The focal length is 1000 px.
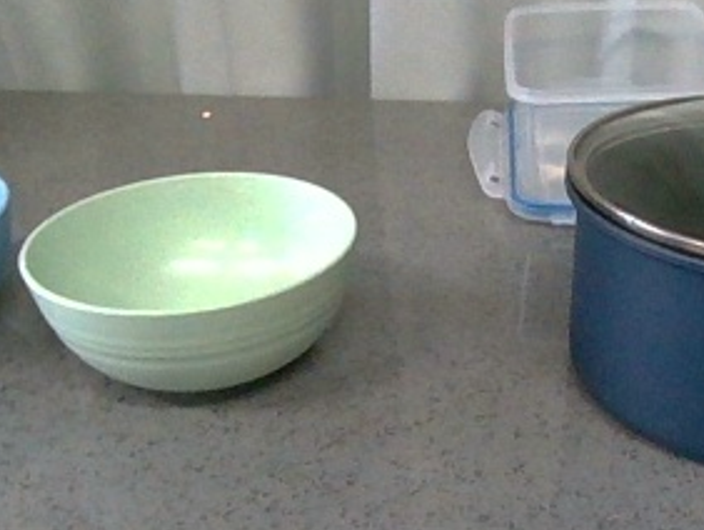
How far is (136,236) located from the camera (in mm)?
476

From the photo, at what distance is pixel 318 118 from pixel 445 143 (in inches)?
4.16

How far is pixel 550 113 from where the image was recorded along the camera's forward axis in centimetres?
52.4

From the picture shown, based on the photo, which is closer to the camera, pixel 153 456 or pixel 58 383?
pixel 153 456

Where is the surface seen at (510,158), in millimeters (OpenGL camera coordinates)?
(90, 59, -561)

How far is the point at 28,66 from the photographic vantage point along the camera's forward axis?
0.829 metres

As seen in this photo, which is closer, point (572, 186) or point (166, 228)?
point (572, 186)

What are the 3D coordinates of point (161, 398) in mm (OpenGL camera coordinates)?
(-77, -55, -416)

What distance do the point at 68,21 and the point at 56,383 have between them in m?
0.451

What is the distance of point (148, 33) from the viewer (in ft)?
2.684

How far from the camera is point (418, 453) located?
371mm

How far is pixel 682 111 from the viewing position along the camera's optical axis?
42.8cm

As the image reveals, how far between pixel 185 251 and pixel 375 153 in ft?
0.701

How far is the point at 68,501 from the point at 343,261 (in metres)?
0.136

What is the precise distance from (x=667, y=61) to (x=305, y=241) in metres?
0.381

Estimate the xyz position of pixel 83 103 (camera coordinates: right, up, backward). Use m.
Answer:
(-0.201, 0.120, -0.795)

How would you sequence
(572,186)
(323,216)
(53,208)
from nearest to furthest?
(572,186), (323,216), (53,208)

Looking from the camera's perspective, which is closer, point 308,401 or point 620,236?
point 620,236

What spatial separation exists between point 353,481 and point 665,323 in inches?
4.94

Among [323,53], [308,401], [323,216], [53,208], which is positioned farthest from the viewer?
[323,53]

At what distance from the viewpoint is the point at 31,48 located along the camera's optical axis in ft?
2.692

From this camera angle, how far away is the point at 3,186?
473 mm

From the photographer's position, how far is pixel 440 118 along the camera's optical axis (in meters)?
0.719
